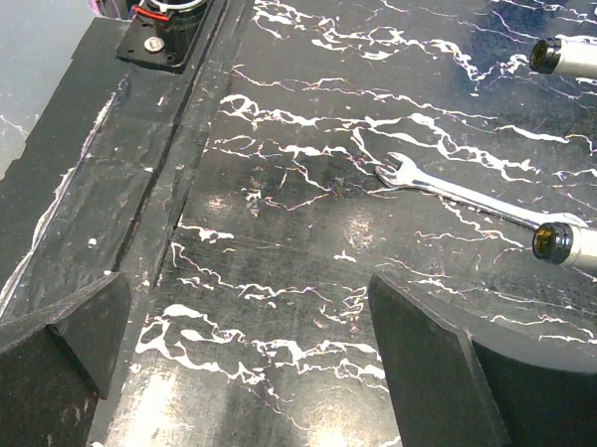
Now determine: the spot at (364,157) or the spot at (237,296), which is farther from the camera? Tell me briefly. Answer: It's the spot at (364,157).
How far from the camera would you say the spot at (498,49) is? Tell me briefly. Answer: About 46 centimetres from the camera.
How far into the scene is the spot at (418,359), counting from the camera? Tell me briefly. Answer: Roughly 11 centimetres from the viewpoint.
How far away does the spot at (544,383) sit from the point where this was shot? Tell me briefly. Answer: It's roughly 6 centimetres from the lens.
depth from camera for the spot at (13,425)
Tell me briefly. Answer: Maybe 7 centimetres.
